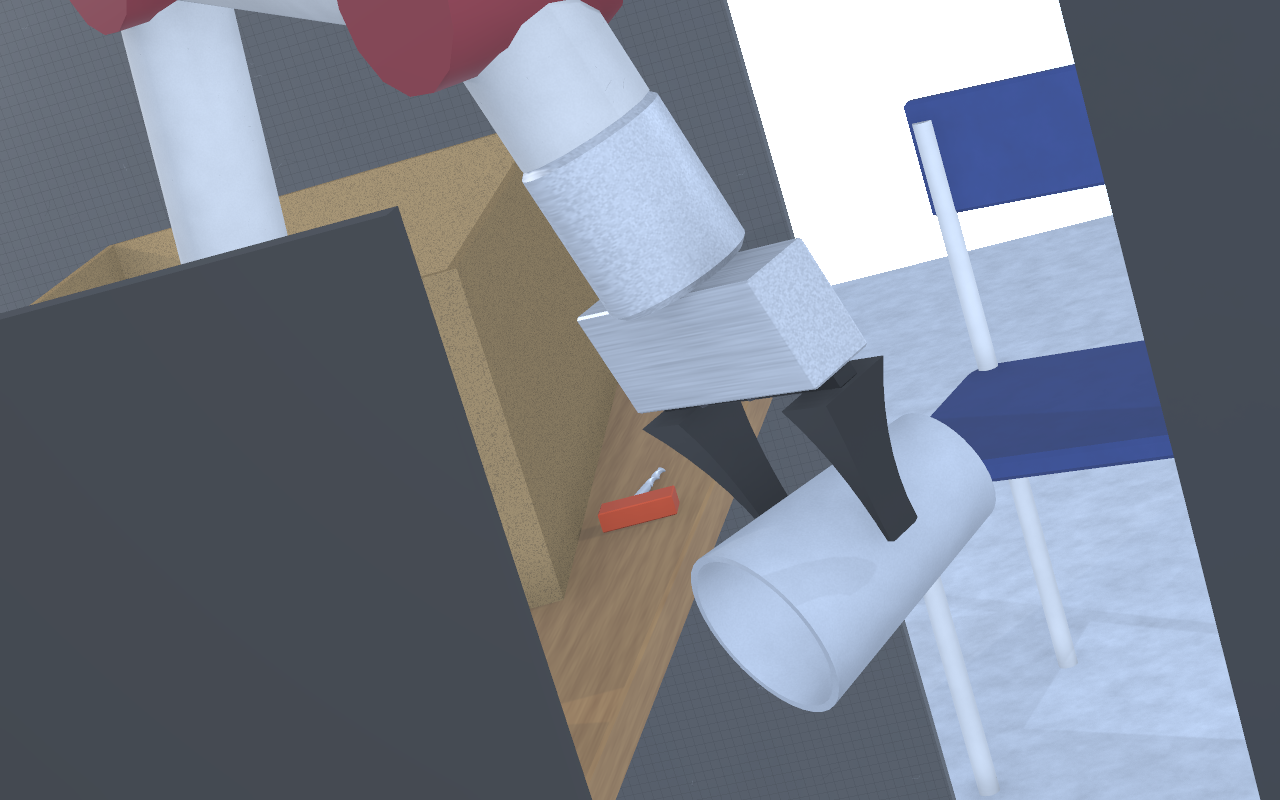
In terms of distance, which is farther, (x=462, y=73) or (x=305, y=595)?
(x=305, y=595)

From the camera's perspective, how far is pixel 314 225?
6.725 ft

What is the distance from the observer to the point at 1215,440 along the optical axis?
2.685 m

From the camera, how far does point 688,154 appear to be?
34.11 inches

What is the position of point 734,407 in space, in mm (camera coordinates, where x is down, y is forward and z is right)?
(3, 939, 37)

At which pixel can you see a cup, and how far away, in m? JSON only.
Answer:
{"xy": [840, 567], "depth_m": 0.875}

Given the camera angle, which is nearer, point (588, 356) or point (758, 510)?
point (758, 510)

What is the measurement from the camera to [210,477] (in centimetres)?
113.6

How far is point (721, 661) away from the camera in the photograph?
2.259m

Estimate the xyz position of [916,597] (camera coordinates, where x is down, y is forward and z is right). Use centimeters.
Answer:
(7.4, 90.2, 10.4)

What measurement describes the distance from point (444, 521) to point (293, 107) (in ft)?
3.664

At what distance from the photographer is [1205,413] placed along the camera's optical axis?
8.785 feet

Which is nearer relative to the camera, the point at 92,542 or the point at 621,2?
the point at 621,2

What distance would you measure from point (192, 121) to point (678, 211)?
396 millimetres

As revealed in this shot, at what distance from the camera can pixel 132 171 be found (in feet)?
7.259

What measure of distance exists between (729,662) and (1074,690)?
1.238m

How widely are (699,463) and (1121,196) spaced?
69.64 inches

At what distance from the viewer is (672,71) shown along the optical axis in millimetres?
2101
